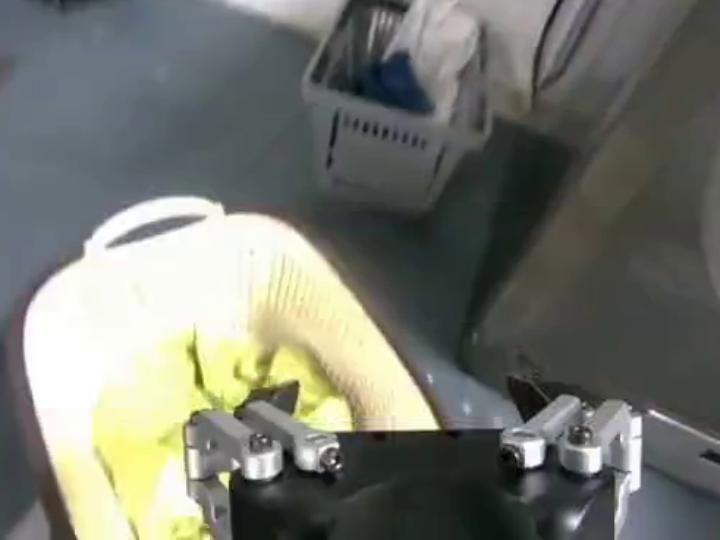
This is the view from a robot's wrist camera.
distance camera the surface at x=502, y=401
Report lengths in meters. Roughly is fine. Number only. 0.52
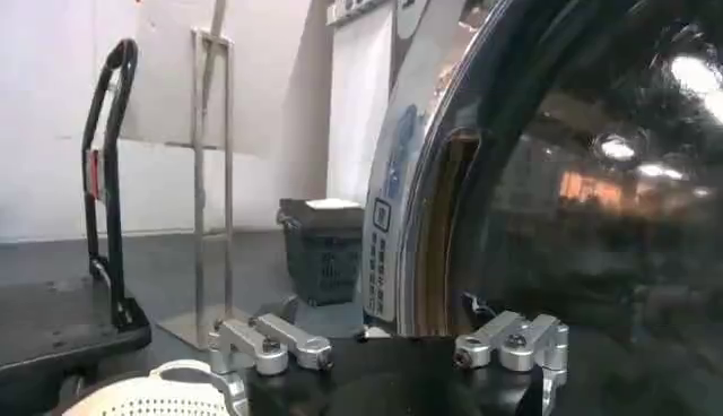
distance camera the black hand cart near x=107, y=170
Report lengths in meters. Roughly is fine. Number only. 0.81
